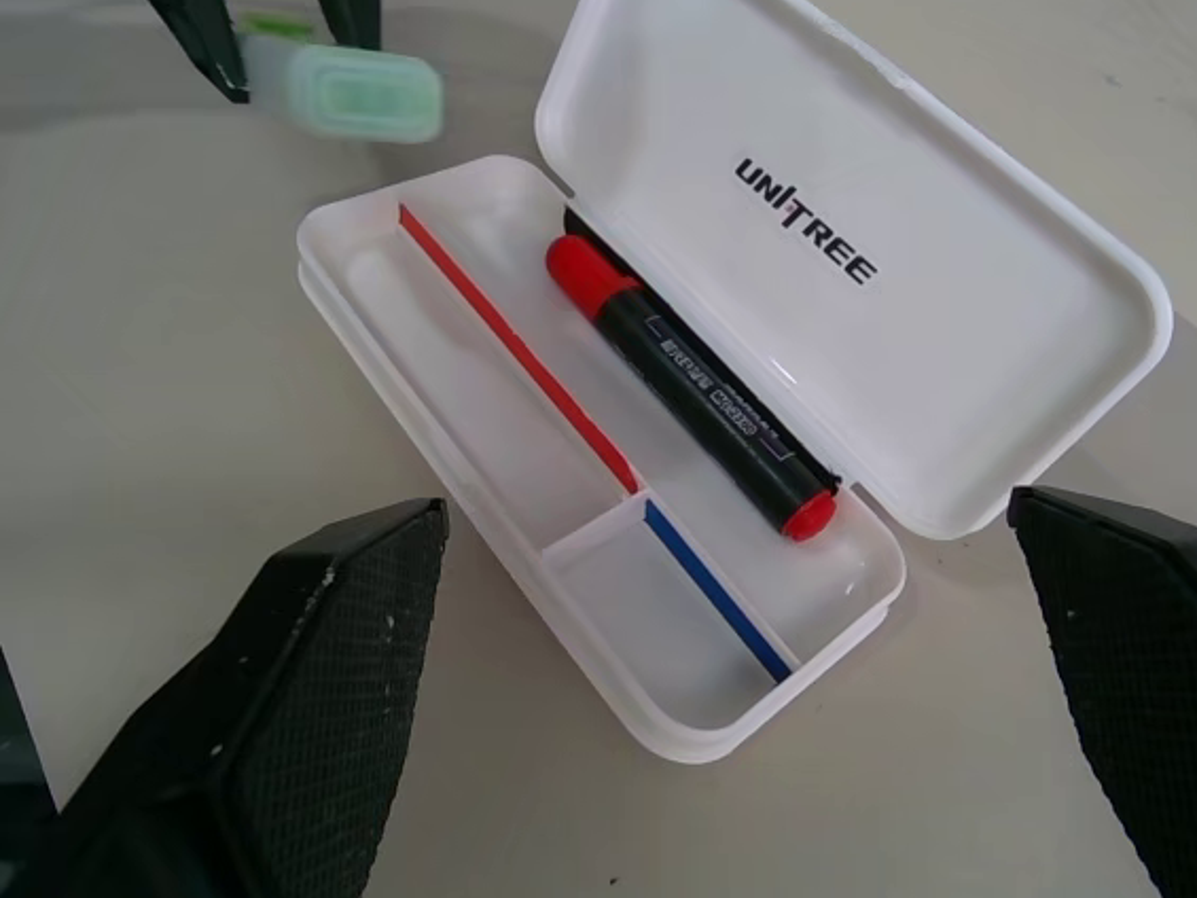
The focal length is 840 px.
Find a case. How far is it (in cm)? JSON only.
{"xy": [924, 310], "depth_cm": 24.3}
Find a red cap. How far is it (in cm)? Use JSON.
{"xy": [577, 265], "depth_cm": 28.1}
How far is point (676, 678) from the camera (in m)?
0.216
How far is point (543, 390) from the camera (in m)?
0.263
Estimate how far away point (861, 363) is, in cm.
25.9
